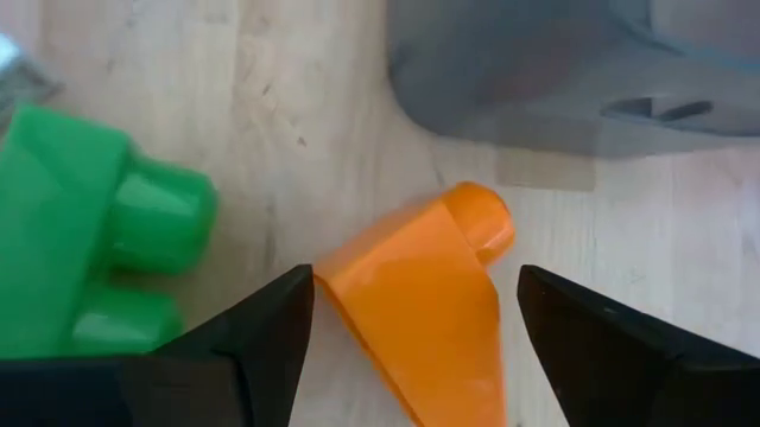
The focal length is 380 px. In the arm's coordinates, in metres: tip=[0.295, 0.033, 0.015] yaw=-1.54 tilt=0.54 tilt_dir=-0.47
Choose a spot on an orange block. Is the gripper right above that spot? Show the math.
Orange block: at (423, 295)
Going straight down, the gripper lands at: (419, 279)
Offset right in the picture ≈ -0.002 m
Offset up in the picture ≈ -0.004 m
Picture right, in the arm's axes = (cos(yaw), sin(yaw)) = (cos(-1.54), sin(-1.54)) = (0.031, -1.000)
Picture up, in the arm's axes = (-sin(yaw), cos(yaw)) = (1.000, 0.031)
Move = offset right × picture right + offset up × picture up = -0.002 × (0.031, -1.000) + (-0.004) × (1.000, 0.031) = (-0.004, 0.002) m
Target = tip + move = (0.295, 0.033) + (-0.004, 0.002) = (0.291, 0.035) m
Distance to move = √((-0.004)² + 0.002²) = 0.004 m
Lined up (within 0.02 m)? 0.004 < 0.02, so yes
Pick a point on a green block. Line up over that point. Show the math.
Green block: at (96, 237)
Going straight down, the gripper lands at: (419, 279)
Offset right in the picture ≈ -0.075 m
Offset up in the picture ≈ 0.010 m
Picture right, in the arm's axes = (cos(yaw), sin(yaw)) = (cos(-1.54), sin(-1.54)) = (0.031, -1.000)
Picture up, in the arm's axes = (-sin(yaw), cos(yaw)) = (1.000, 0.031)
Move = offset right × picture right + offset up × picture up = -0.075 × (0.031, -1.000) + 0.010 × (1.000, 0.031) = (0.008, 0.075) m
Target = tip + move = (0.295, 0.033) + (0.008, 0.075) = (0.303, 0.108) m
Distance to move = √(0.008² + 0.075²) = 0.075 m
Lined up before the move (within 0.02 m)? 0.075 ≥ 0.02, so no
